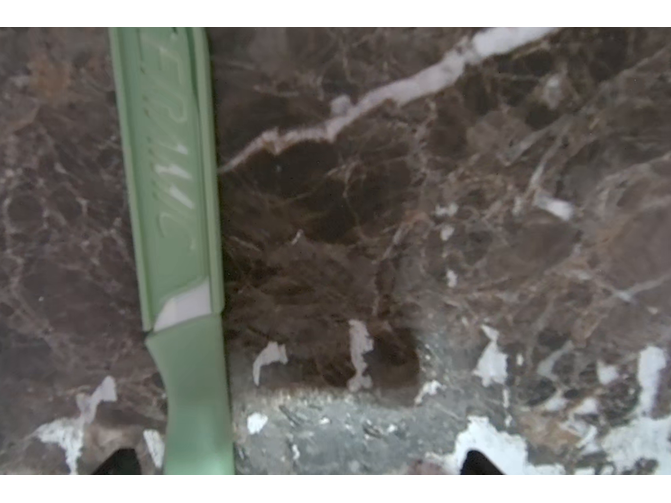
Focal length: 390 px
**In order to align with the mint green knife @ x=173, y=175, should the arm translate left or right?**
left

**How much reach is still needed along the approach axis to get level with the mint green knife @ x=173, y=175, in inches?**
0.8 in

